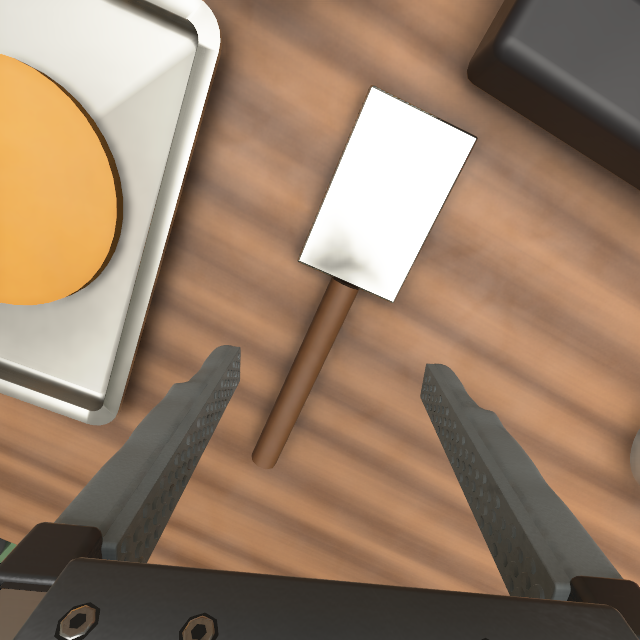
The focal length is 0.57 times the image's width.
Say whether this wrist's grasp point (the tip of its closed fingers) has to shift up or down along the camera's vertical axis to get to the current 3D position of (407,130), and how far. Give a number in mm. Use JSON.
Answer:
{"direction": "up", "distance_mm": 133}

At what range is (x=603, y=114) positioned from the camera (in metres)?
0.18

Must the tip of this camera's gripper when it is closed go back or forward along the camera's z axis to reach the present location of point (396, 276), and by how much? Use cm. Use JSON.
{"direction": "forward", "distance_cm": 7.6}

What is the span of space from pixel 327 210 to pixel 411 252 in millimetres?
59

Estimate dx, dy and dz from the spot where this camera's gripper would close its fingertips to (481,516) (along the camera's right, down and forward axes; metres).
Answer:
(0.038, 0.029, -0.067)

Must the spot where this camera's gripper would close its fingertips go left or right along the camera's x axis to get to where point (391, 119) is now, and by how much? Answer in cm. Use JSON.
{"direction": "right", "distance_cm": 3.6}

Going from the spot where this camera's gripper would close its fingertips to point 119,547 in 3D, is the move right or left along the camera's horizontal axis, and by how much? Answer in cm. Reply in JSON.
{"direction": "left", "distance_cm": 4.3}

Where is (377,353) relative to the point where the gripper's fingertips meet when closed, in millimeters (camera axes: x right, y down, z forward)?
(36, 1, 105)

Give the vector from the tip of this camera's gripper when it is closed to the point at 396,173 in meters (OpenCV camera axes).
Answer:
(0.041, -0.111, 0.058)

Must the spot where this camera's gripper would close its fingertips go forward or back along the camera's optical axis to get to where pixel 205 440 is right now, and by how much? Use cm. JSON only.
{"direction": "back", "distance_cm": 4.7}

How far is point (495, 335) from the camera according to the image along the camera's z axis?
0.868ft

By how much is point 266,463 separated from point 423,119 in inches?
9.85

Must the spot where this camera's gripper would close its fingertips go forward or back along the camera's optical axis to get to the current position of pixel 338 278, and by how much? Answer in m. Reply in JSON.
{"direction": "forward", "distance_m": 0.077}

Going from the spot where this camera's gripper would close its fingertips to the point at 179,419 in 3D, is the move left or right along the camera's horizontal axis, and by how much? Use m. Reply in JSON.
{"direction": "left", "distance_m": 0.045}

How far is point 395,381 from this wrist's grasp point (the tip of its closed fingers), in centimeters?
12.4

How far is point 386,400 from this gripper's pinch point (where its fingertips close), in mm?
130

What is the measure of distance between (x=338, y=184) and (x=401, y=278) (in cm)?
7.1

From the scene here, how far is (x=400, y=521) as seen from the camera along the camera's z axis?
316mm

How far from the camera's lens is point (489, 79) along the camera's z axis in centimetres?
19.9

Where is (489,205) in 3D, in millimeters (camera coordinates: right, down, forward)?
(108, -73, 239)
